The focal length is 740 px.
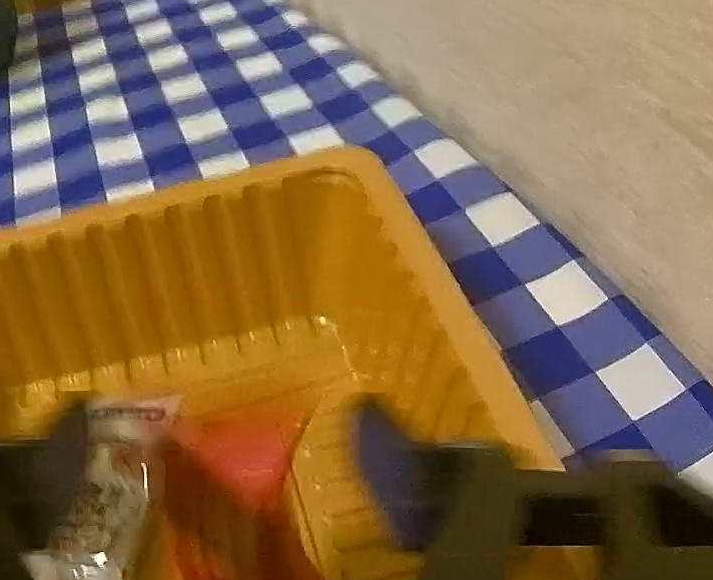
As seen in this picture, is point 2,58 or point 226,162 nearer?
point 226,162

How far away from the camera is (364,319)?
0.289 metres

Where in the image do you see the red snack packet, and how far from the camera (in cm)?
(240, 498), 12.9 cm

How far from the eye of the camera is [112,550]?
8.35 inches

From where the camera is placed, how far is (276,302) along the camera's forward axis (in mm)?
313

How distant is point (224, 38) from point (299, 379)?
1.094 ft

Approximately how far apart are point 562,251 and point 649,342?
2.50 inches

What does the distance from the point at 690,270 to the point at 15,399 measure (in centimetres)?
28.1

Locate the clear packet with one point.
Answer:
(105, 488)

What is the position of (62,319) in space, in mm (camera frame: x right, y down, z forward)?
(-120, 13, 290)

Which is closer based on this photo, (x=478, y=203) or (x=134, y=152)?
(x=478, y=203)

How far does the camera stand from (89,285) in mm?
288

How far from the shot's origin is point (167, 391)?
29.6 cm

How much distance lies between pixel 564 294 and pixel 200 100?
10.76 inches

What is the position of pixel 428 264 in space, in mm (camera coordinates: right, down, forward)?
(24, -8, 248)

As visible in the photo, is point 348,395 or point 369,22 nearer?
point 348,395

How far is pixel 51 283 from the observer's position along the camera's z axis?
0.282 meters

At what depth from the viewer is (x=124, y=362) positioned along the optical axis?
0.306 m

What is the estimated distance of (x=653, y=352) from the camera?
11.46 inches

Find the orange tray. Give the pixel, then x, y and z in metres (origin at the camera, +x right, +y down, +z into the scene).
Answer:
[115,242], at (-0.094, -0.018, 0.283)
